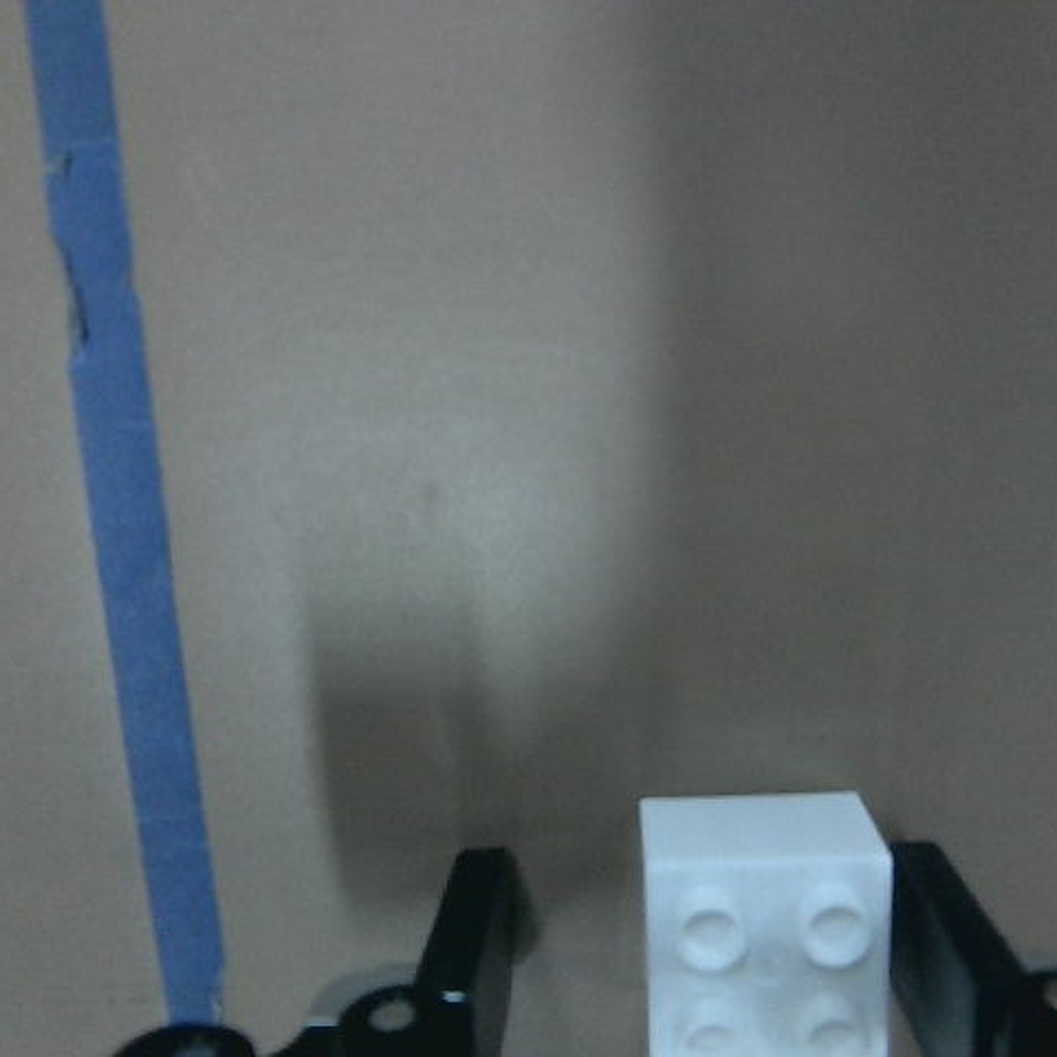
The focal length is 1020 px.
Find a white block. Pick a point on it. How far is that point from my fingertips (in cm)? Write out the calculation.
Where the fingertips would meet: pixel (695, 898), depth ≈ 16.0 cm
White block: pixel (769, 890), depth ≈ 13.5 cm
Ahead = object depth - fingertip depth = 13.5 - 16.0 = -2.5 cm
Right of the fingertips ≈ 0.8 cm
Down from the fingertips ≈ -1.0 cm
Straight-line distance = √(ahead² + right² + down²) = √((-2.5)² + 0.8² + (-1.0)²) = 2.8 cm
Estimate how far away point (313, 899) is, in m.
0.153
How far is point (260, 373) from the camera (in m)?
0.138
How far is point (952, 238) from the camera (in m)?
0.136
